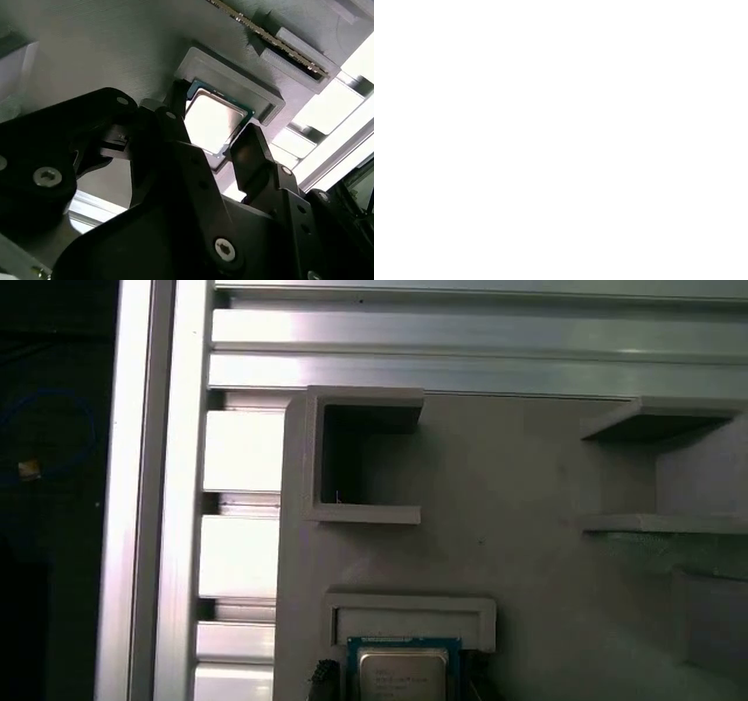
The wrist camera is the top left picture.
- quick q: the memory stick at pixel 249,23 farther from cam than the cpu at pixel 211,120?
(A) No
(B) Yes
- A
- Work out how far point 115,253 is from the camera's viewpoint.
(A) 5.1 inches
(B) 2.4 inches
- B
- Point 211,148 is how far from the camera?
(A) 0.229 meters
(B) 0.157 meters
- B
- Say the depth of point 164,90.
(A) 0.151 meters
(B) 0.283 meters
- A
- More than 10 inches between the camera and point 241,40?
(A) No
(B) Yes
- A
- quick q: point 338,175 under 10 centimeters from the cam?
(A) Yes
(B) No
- B
